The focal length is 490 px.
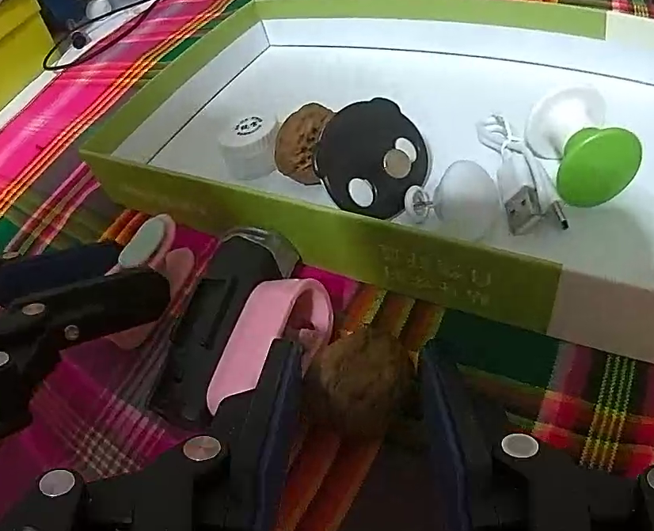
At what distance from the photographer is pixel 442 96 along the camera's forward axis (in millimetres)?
207

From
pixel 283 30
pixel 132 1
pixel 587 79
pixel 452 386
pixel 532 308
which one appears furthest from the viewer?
pixel 132 1

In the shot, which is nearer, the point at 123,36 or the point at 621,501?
the point at 621,501

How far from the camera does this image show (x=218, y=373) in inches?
4.98

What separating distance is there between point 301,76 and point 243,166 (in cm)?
8.2

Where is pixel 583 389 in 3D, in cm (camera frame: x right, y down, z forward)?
(6.9, 3.5, 11.6)

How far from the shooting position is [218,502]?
0.235 feet

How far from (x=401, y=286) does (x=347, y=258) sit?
1.9 centimetres

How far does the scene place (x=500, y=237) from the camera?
0.153 meters

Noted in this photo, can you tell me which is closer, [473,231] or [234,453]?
[234,453]

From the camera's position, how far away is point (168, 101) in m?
0.231

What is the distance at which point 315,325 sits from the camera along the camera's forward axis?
0.469ft

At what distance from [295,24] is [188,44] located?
11.5cm

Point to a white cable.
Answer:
(505, 169)

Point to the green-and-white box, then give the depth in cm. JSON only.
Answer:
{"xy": [460, 287], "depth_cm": 13.0}

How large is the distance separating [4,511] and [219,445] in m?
0.128

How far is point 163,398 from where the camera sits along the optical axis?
0.427 feet

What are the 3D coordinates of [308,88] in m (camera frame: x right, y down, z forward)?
(-0.010, -0.091, 0.238)

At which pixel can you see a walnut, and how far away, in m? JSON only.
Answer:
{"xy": [358, 381], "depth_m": 0.111}

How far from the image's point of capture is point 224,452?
7.9 centimetres
